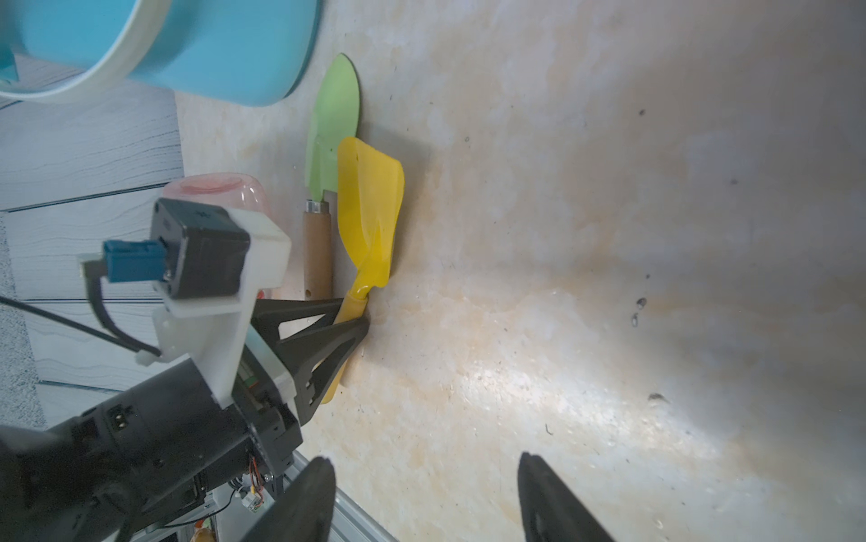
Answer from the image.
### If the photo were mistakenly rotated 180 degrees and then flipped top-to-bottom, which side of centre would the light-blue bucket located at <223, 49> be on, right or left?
right

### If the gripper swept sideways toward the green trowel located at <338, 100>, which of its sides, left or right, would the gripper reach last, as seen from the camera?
left

